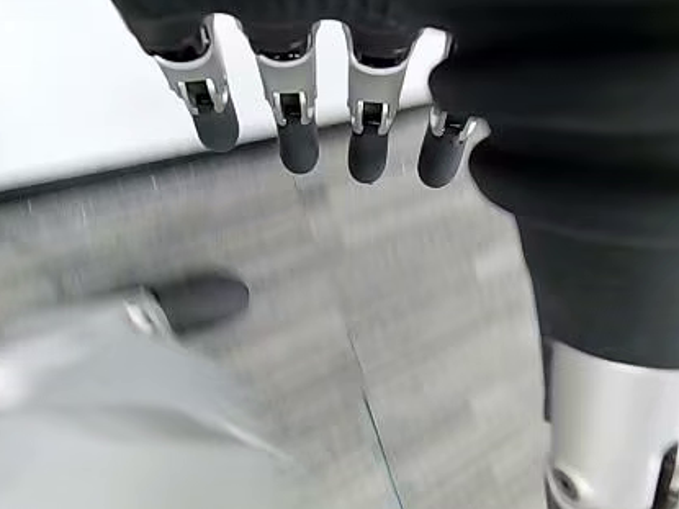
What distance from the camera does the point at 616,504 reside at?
7.8 centimetres

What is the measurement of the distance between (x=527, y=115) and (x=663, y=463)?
0.05m

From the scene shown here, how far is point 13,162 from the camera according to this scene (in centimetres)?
52.4

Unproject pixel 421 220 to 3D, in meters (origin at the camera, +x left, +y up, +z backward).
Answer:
(-0.119, 0.049, -0.759)

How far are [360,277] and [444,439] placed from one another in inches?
10.44

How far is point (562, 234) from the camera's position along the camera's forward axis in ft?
0.22

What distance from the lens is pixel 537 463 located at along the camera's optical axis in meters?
0.78

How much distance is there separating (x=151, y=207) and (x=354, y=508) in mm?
462

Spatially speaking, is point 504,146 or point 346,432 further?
point 346,432

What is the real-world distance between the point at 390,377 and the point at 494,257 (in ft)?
0.84

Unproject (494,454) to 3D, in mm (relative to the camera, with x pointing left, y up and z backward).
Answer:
(-233, -300, -755)

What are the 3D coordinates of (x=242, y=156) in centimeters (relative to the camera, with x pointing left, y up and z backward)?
(12.4, 12.4, -66.6)

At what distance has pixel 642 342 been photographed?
0.218 ft

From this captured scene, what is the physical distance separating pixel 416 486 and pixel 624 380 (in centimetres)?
70.2

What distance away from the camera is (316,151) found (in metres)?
0.20

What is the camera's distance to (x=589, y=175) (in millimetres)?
62

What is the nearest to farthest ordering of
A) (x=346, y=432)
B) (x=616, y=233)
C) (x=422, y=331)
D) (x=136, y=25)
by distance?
1. (x=616, y=233)
2. (x=136, y=25)
3. (x=346, y=432)
4. (x=422, y=331)

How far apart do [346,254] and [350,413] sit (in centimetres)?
21.5

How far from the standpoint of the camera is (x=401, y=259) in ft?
2.42

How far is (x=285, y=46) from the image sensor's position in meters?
0.14

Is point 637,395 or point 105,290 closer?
point 637,395

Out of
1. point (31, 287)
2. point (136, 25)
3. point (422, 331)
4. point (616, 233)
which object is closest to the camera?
point (616, 233)
